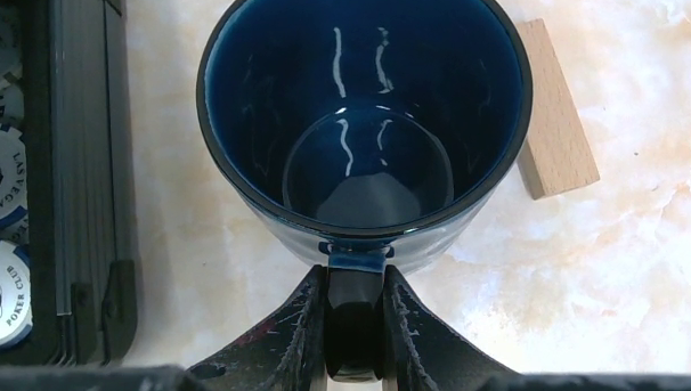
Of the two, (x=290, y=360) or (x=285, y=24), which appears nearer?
(x=290, y=360)

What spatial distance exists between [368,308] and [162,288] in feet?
0.424

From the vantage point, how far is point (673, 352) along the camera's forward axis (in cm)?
19.7

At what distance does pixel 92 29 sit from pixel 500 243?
0.623 feet

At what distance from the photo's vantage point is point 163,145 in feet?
0.750

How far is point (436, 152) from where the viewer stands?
6.75 inches

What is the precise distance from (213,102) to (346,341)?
0.222 ft

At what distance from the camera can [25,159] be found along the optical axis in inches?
7.19

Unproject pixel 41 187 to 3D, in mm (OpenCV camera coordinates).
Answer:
(-102, -3, 169)

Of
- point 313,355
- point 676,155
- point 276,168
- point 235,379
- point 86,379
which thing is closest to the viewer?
point 86,379

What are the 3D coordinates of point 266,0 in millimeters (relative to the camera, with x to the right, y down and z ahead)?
(-21, -52, 133)

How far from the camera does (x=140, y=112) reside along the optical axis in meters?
0.232

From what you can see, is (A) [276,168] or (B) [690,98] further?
(B) [690,98]

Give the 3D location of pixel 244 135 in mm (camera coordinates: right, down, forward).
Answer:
(-28, -17, 142)

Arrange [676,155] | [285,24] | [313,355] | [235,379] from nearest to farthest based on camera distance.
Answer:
1. [235,379]
2. [313,355]
3. [285,24]
4. [676,155]

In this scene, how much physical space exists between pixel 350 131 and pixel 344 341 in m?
0.080

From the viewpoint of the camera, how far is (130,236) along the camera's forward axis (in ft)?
0.727

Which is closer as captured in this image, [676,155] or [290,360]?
[290,360]

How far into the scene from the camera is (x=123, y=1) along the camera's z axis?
243mm

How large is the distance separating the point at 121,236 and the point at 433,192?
0.126 metres

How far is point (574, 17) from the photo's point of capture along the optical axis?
227mm

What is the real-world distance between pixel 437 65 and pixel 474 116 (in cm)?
2.0

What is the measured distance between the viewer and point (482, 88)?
0.463 feet
